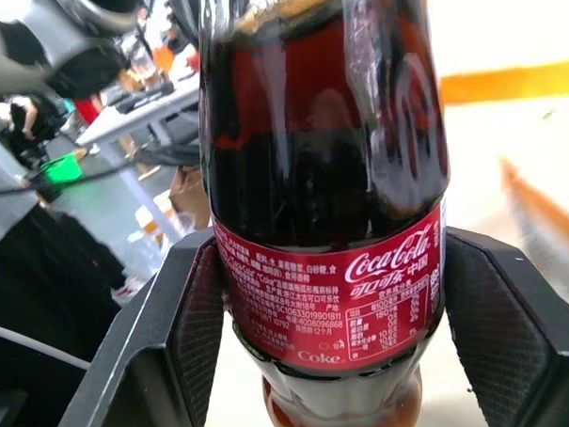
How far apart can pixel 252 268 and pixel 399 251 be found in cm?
2.6

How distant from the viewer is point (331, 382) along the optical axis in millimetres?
72

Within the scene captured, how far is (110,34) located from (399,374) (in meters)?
0.294

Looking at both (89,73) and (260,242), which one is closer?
(260,242)

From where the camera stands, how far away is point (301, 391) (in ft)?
0.252

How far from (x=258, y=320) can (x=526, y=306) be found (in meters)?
0.046

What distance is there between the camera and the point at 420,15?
0.063 meters

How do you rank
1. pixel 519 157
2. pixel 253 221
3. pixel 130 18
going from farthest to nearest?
pixel 130 18
pixel 519 157
pixel 253 221

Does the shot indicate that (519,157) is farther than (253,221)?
Yes

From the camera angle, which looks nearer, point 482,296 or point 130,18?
point 482,296

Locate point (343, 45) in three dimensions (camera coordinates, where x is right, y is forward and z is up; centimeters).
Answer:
(0.9, 5.8, 2.6)

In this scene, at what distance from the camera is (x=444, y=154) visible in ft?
0.218

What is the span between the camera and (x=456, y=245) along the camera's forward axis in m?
0.078

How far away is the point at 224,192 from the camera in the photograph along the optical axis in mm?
66

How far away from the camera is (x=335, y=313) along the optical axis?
0.064m

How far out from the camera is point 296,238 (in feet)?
0.197

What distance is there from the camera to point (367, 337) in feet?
0.221

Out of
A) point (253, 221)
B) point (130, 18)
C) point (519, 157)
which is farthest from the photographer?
point (130, 18)

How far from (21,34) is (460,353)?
30.7 centimetres

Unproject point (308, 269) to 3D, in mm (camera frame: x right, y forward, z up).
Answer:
(4, 61, -9)

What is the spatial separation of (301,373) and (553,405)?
0.135ft

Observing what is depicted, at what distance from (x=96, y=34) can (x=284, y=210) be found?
0.275 meters

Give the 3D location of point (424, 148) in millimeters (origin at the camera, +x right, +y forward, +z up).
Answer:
(24, 63, 11)
